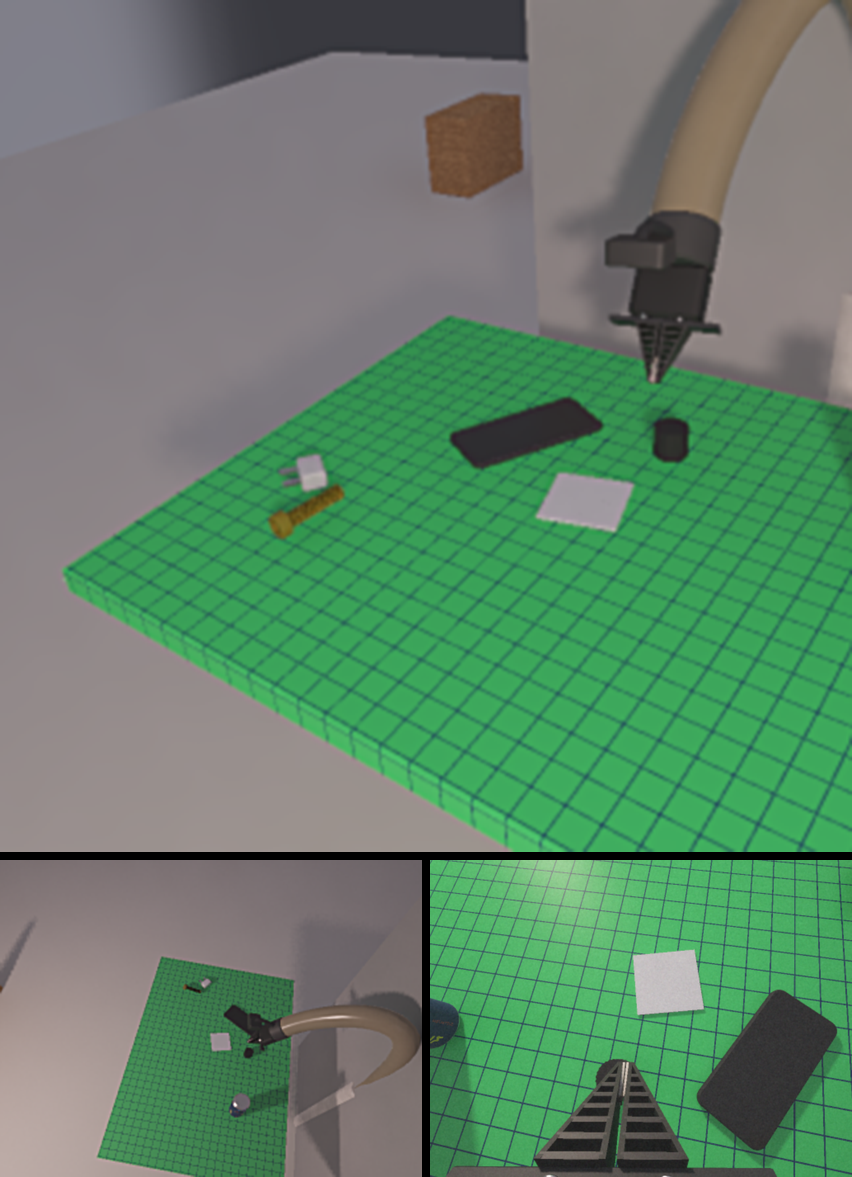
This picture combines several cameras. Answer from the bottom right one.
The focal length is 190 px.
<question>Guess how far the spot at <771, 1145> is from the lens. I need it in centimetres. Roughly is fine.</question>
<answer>Roughly 17 centimetres.</answer>
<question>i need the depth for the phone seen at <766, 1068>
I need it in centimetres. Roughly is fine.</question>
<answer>About 18 centimetres from the camera.</answer>
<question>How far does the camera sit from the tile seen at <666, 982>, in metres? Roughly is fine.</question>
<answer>Approximately 0.21 metres.</answer>
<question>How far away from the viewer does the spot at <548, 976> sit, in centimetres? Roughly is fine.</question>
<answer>Around 22 centimetres.</answer>
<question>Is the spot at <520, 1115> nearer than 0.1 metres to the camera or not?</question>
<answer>no</answer>
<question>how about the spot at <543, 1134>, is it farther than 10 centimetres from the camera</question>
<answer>yes</answer>
